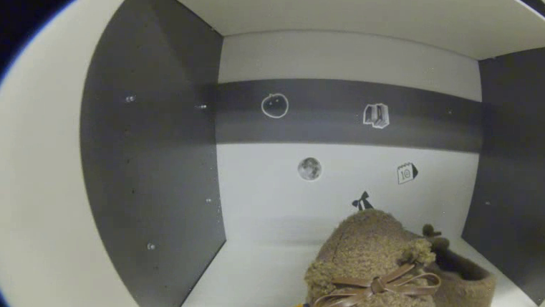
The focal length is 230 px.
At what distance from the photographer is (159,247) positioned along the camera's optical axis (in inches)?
8.89

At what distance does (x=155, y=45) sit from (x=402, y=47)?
395mm

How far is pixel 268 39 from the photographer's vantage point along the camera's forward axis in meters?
0.373

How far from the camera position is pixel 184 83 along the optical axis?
0.961 ft

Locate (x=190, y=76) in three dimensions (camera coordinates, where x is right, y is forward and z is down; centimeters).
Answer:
(-12.2, 30.6, -13.2)

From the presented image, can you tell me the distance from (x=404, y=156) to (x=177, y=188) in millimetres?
379

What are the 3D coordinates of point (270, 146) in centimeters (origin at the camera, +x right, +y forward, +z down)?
(-0.4, 40.3, -1.4)

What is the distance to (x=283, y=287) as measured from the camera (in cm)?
28.2

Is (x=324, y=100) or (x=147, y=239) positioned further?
(x=324, y=100)

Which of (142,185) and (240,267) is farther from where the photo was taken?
(240,267)

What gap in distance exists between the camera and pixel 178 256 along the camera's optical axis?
262mm

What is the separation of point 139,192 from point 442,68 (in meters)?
0.527

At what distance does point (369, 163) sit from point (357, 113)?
102 mm

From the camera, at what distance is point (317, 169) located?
39.6cm

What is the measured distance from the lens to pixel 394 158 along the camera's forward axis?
0.370m

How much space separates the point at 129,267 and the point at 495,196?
571mm

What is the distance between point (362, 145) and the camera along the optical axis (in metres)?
0.376

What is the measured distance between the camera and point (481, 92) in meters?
0.309

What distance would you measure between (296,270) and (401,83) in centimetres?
41.2

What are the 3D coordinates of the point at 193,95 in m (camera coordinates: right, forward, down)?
(-0.121, 0.324, -0.102)

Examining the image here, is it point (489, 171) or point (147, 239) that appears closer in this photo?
point (147, 239)
